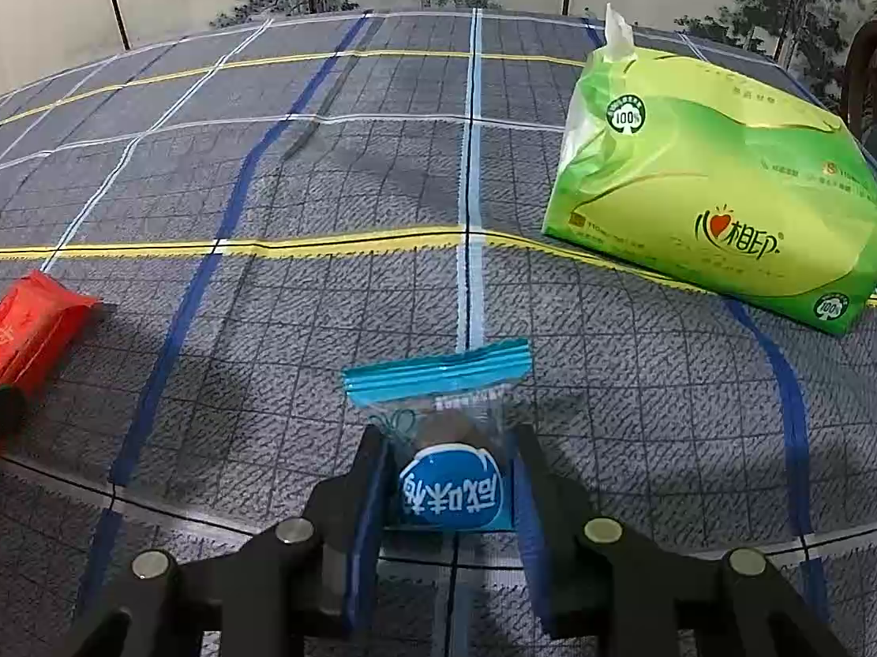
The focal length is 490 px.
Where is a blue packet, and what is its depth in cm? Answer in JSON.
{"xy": [436, 407], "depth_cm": 10.4}
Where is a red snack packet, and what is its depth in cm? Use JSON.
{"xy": [50, 315], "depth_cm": 13.3}
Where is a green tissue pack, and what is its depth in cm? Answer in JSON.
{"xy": [694, 172], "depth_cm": 13.9}
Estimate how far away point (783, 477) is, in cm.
11.5
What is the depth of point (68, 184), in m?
0.226
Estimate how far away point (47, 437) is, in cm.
12.3
